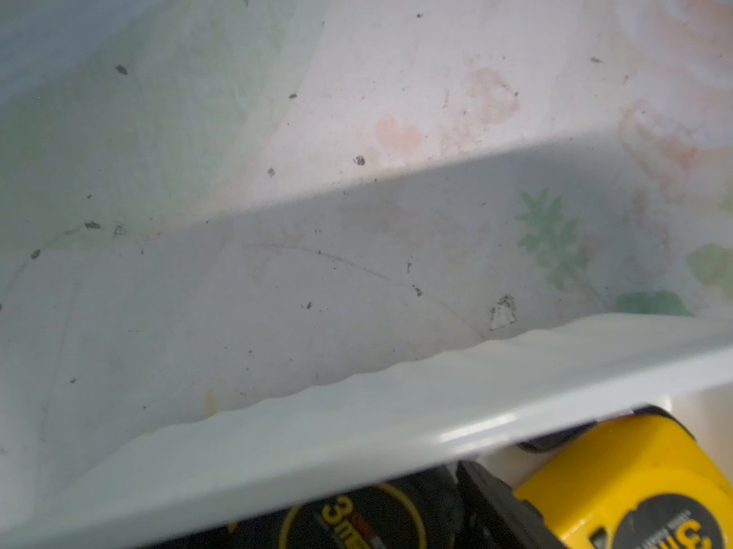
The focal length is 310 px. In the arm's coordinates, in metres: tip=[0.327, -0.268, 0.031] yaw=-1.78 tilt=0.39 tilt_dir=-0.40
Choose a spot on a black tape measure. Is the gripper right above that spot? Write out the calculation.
Black tape measure: at (355, 520)
Where the gripper would land: (333, 468)
Offset right in the picture: about 0.005 m
Offset up in the picture: about -0.002 m
Picture right, in the arm's axes = (cos(yaw), sin(yaw)) = (cos(-1.78), sin(-1.78)) = (-0.208, -0.978)
Picture up, in the arm's axes = (-sin(yaw), cos(yaw)) = (0.978, -0.208)
Move = offset right * picture right + offset up * picture up = 0.005 * (-0.208, -0.978) + (-0.002) * (0.978, -0.208) = (-0.003, -0.004) m
Goal = tip + move = (0.327, -0.268) + (-0.003, -0.004) = (0.324, -0.272) m
Distance to move = sqrt((-0.003)^2 + (-0.004)^2) = 0.005 m
Lined up (within 0.02 m)? 0.005 < 0.02, so yes
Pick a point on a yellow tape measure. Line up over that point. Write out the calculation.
Yellow tape measure: at (665, 485)
Where the gripper would land: (333, 468)
Offset right in the picture: about 0.102 m
Offset up in the picture: about -0.005 m
Picture right, in the arm's axes = (cos(yaw), sin(yaw)) = (cos(-1.78), sin(-1.78)) = (-0.208, -0.978)
Picture up, in the arm's axes = (-sin(yaw), cos(yaw)) = (0.978, -0.208)
Move = offset right * picture right + offset up * picture up = 0.102 * (-0.208, -0.978) + (-0.005) * (0.978, -0.208) = (-0.026, -0.099) m
Goal = tip + move = (0.327, -0.268) + (-0.026, -0.099) = (0.301, -0.367) m
Distance to move = sqrt((-0.026)^2 + (-0.099)^2) = 0.102 m
Lined up before moving (within 0.02 m)? 0.102 >= 0.02, so no
